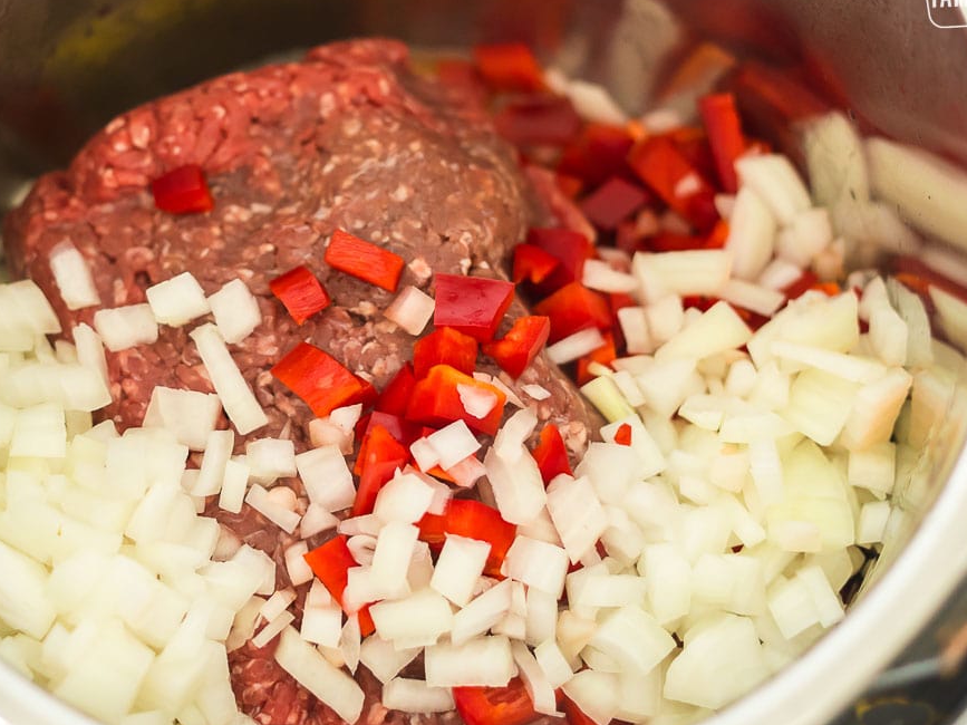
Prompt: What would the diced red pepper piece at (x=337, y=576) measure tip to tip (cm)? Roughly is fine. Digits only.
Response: 2

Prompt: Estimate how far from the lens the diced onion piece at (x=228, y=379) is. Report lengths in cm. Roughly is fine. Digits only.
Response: 30

